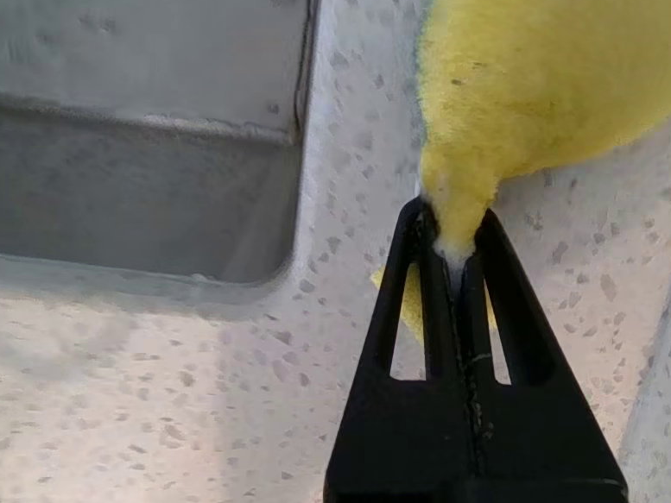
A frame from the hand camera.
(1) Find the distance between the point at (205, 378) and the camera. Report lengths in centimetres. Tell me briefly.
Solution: Looks like 15.2 centimeters.
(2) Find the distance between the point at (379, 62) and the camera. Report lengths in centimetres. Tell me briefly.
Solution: Looks like 12.5 centimeters.
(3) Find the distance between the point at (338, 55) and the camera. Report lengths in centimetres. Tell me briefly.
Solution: Looks like 12.6 centimeters.
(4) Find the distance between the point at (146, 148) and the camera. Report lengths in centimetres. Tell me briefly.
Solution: Looks like 33.7 centimeters.
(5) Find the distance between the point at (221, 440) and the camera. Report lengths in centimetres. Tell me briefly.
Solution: Looks like 15.7 centimeters.
